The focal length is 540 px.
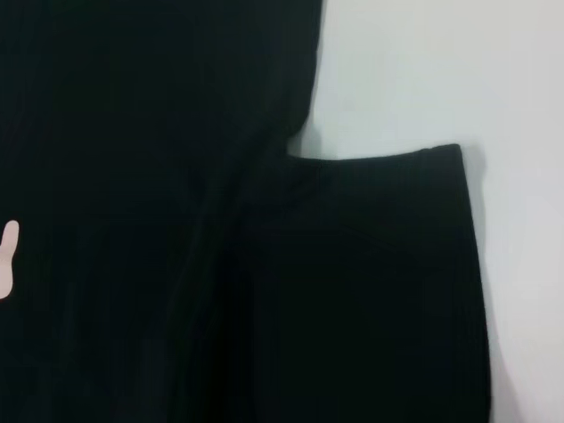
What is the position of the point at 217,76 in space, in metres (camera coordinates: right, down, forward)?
(-0.035, -0.074, 0.296)

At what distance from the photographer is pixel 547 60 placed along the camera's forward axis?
0.226 m

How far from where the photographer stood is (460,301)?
0.212m

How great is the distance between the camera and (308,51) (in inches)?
10.89

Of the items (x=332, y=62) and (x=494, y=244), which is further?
(x=332, y=62)

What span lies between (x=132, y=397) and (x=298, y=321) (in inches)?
3.54

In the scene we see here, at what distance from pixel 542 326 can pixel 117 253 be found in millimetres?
205

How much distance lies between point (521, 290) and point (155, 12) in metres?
0.257

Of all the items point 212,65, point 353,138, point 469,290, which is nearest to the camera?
point 469,290

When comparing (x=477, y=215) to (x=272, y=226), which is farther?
(x=272, y=226)

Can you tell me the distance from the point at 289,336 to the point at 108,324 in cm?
10.0

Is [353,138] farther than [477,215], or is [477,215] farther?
[353,138]

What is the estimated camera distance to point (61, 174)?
324mm

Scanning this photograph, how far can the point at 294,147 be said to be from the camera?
0.868ft

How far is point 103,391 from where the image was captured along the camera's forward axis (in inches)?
10.50

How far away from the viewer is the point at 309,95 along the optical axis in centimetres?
26.9

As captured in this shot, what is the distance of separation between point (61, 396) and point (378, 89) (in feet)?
0.722

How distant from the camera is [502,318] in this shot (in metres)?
0.205

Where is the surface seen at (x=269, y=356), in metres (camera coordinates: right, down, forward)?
(-0.005, 0.064, 0.238)

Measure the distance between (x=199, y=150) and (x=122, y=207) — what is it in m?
0.054

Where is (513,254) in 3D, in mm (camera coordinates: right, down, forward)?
(90, 17, 210)

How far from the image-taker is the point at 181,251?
0.271m

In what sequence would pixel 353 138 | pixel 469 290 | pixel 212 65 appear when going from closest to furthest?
pixel 469 290, pixel 353 138, pixel 212 65
